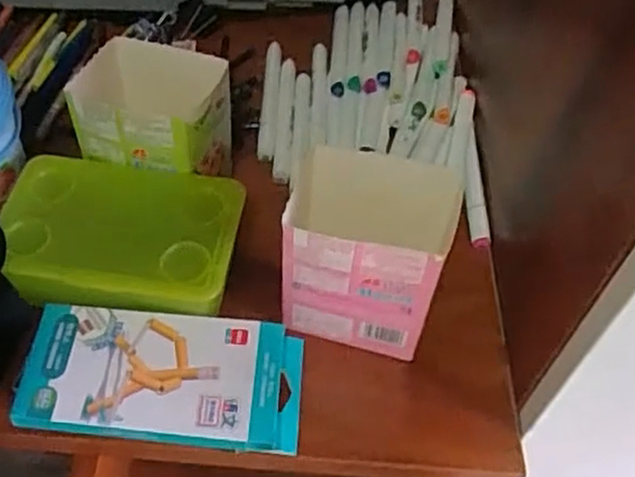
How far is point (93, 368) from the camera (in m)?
0.45
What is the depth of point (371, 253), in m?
0.43
